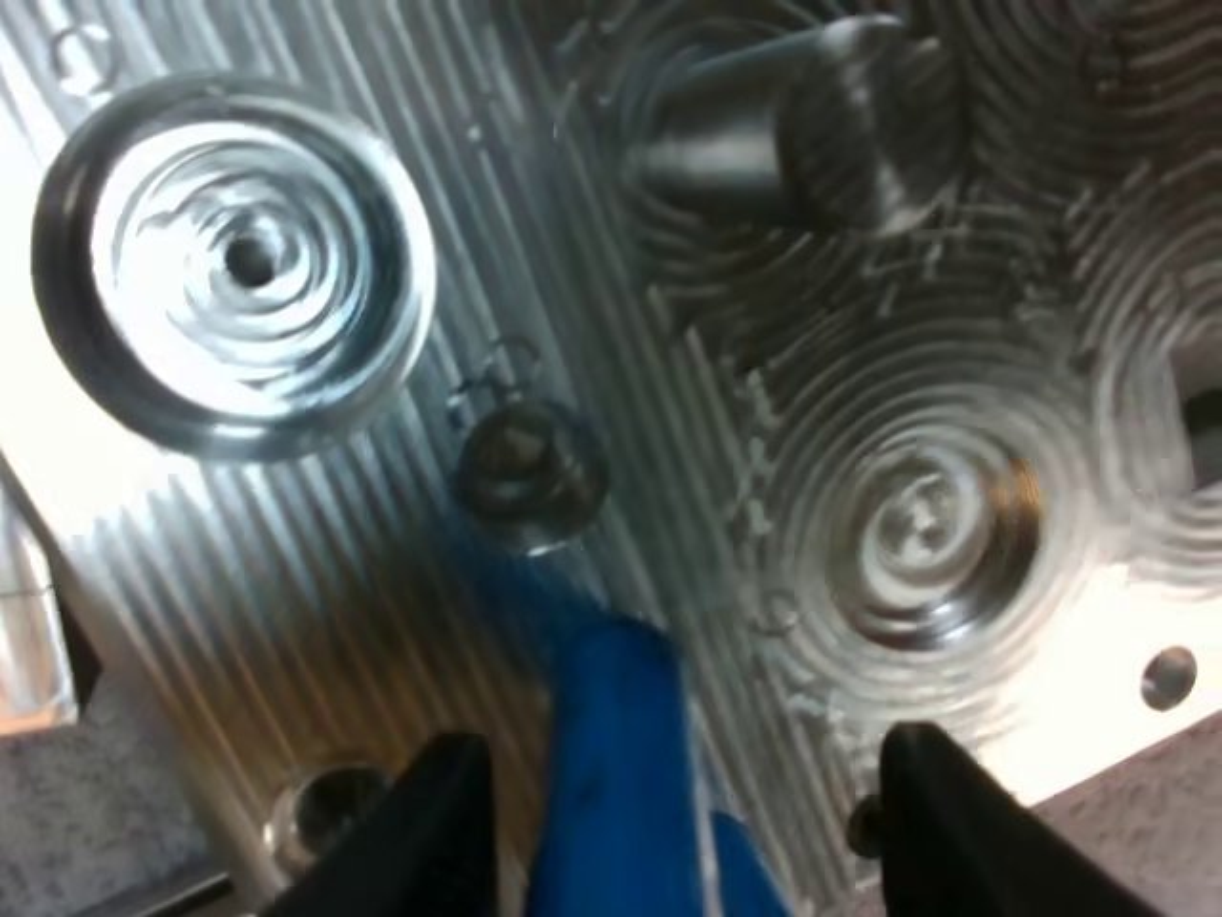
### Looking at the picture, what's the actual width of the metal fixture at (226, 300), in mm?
40

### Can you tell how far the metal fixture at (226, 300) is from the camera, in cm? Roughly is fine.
13

